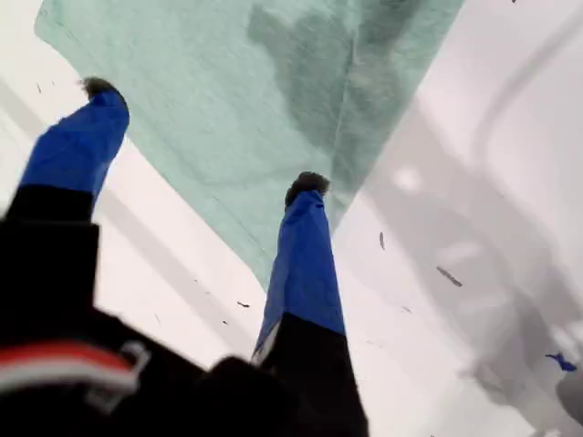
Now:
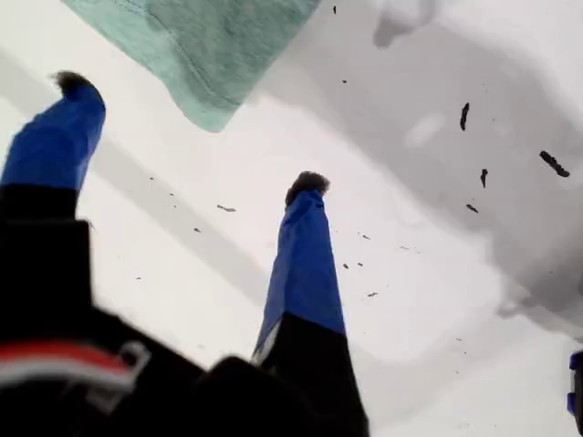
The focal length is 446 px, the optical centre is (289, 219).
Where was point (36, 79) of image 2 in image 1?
[134, 209]
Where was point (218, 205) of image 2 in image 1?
[238, 302]
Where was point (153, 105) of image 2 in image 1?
[200, 227]
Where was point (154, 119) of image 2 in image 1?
[200, 236]
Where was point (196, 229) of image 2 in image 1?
[224, 321]
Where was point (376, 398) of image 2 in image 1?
out of view
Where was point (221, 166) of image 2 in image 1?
[239, 269]
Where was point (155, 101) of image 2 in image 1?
[201, 224]
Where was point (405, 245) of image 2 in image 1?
[366, 336]
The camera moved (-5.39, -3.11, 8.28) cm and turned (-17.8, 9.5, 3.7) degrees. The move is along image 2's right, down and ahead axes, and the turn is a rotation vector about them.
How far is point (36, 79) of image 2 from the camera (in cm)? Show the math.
In image 1: (134, 209)
Lens distortion: small
Corrected for the turn = (134, 209) rotated by (17.8, -9.5, -3.7) degrees = (28, 72)
Shift in x = 28 - 36 = -8 px, too small to triangulate
Depth by eye ≈ 22.2 cm
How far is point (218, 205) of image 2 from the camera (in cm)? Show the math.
In image 1: (238, 302)
Lens distortion: small
Corrected for the turn = (238, 302) rotated by (17.8, -9.5, -3.7) degrees = (162, 168)
Shift in x = 162 - 218 = -56 px
Pixels from centre = 162 - 289 = -127 px
Depth = (focal length * move right - pixels from centre * move ahead) / shift = (446 * (-5.39) - (-127) * 8.28) / (-56) = (-2403.94 - (-1051.56)) / (-56) = -1352.38 / (-56) = 24.1 cm
